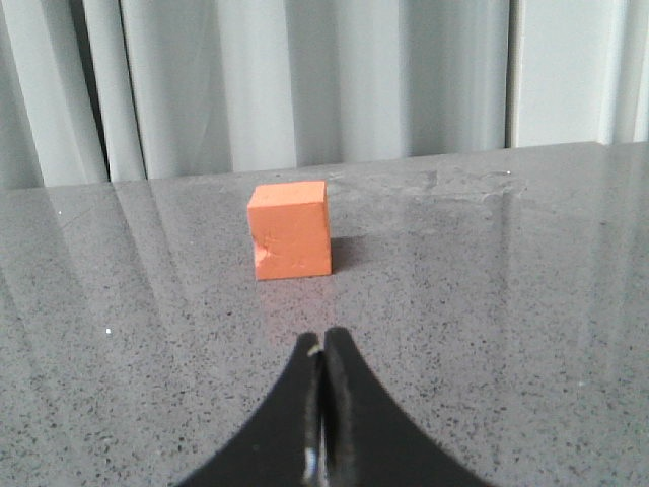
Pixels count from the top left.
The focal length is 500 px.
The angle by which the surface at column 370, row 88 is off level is 88°.
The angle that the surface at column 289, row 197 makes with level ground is 1°.
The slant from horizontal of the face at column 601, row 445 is 0°.
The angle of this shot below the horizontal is 23°.
